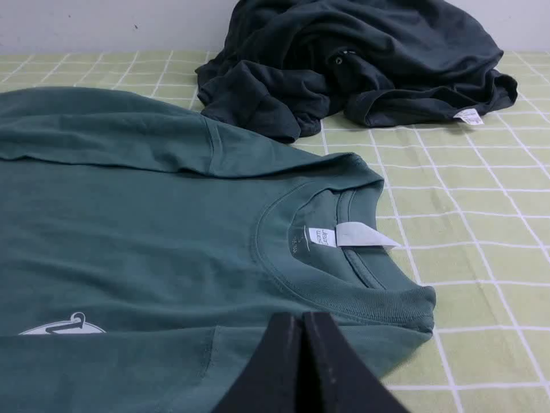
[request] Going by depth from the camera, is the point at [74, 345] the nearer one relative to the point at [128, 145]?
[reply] yes
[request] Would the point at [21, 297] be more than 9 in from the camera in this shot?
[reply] yes
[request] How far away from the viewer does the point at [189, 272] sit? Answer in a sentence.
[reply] Along the camera's viewing axis, the point at [189, 272] is 13.8 in out.
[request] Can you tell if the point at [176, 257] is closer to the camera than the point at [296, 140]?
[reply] yes
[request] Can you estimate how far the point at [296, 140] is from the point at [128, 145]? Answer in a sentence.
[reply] In the real scene, the point at [128, 145] and the point at [296, 140] are separated by 6.3 in, point to point.
